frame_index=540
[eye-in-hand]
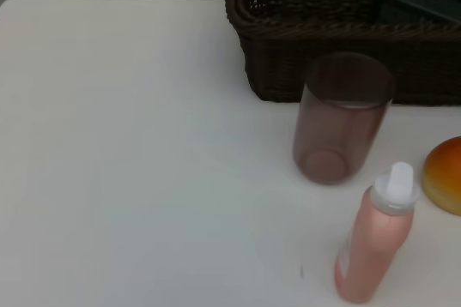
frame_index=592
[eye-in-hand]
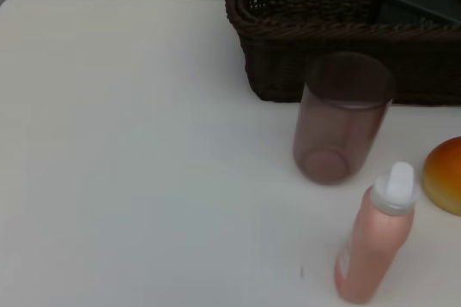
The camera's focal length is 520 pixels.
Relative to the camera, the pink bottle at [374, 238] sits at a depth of 336 millimeters.
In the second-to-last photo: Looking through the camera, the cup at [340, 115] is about 395 millimeters away.
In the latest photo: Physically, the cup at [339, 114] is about 112 millimeters in length.
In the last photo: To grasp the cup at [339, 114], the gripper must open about 62 millimeters.
